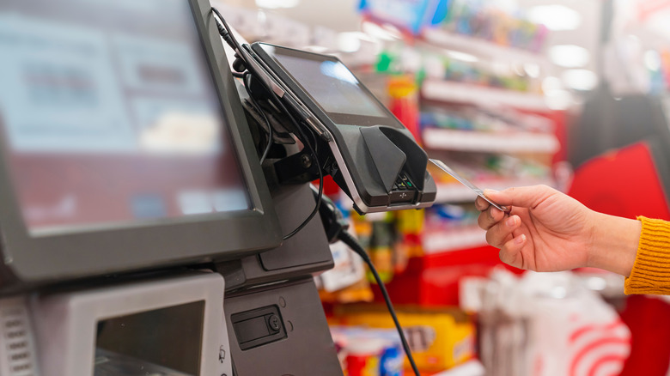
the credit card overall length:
8 cm
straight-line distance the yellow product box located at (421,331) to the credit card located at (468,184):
99 cm
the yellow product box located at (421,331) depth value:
176 cm
